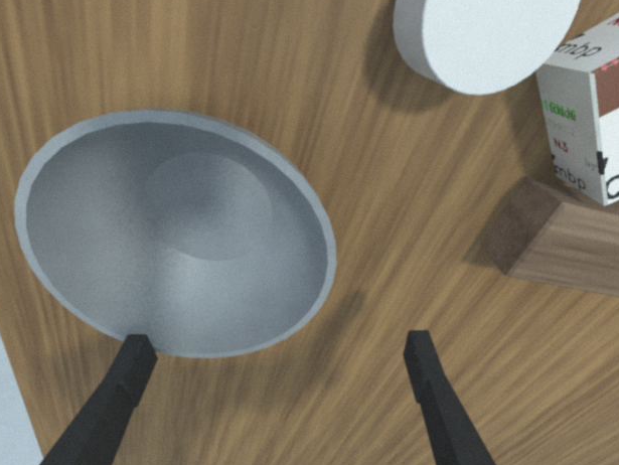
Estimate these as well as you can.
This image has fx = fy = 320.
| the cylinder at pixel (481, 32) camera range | 8.4 cm |
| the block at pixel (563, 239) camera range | 12.9 cm |
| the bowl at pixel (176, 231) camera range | 14.6 cm |
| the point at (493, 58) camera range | 8.7 cm |
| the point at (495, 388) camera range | 23.7 cm |
